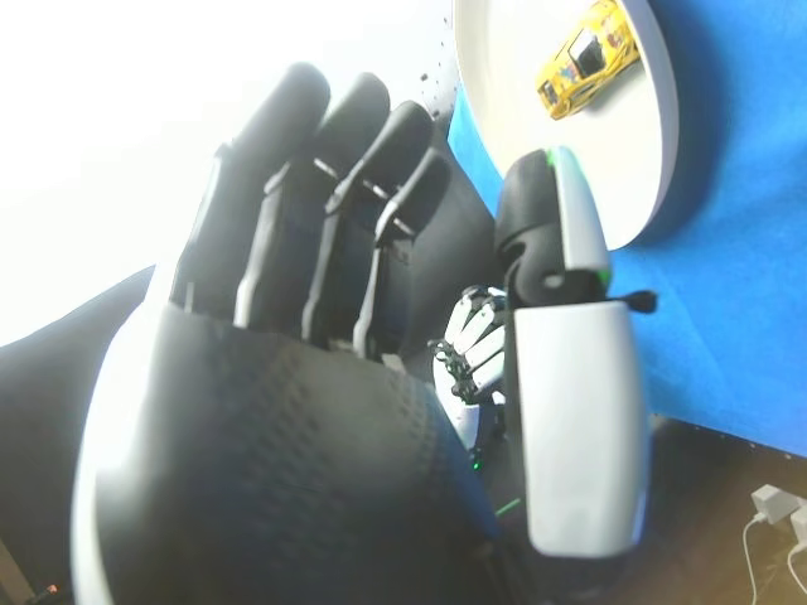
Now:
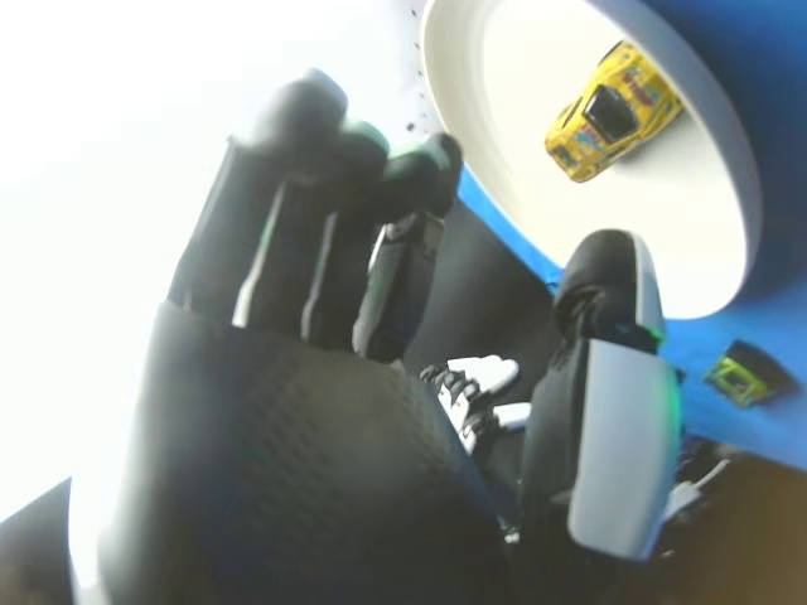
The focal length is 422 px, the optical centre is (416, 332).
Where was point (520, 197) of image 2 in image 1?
[506, 135]
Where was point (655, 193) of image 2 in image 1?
[611, 136]
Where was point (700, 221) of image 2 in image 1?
[638, 158]
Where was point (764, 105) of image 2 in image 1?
[691, 62]
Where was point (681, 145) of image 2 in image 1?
[634, 92]
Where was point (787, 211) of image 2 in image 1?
[697, 152]
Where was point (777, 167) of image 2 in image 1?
[694, 114]
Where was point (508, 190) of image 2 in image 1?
[498, 128]
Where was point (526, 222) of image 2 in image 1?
[507, 159]
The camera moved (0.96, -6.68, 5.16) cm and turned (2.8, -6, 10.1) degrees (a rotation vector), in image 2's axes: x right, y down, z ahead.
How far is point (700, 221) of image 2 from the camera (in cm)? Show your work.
In image 1: (638, 158)
Lens distortion: small
Corrected for the turn = (638, 158) rotated by (-2.8, 6, -10.1) degrees = (658, 131)
Parallax in y = 131 - 221 = -90 px
Pixels from centre = 131 - 332 = -201 px
Depth = (focal length · move down - pixels from centre · move ahead) / parallax = (422 · (-6.68) - (-201) · 5.16) / (-90) = (-2818.96 - (-1037.16)) / (-90) = -1781.8 / (-90) = 19.8 cm
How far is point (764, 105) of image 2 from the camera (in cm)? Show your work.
In image 1: (691, 62)
Lens distortion: too large to triangulate
Estimated depth ≈ 13.9 cm
